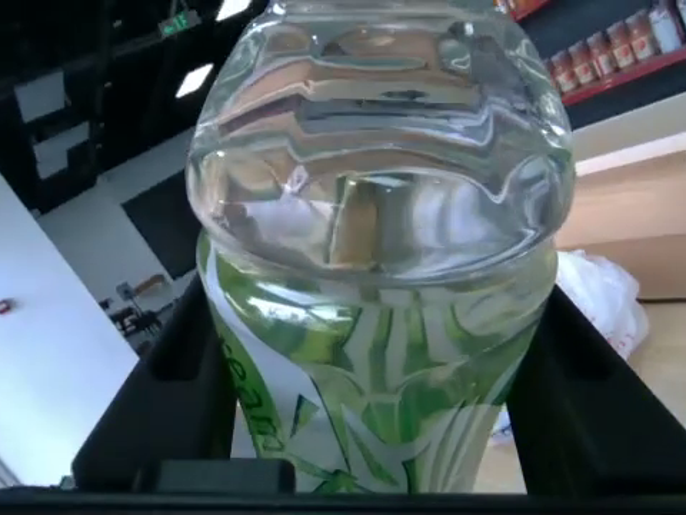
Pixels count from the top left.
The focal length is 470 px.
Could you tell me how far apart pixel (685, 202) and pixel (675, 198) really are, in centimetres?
1.1 centimetres
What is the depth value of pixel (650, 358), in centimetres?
44.3 centimetres
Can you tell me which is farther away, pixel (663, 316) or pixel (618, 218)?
pixel (618, 218)
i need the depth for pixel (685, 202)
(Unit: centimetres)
56.7 centimetres
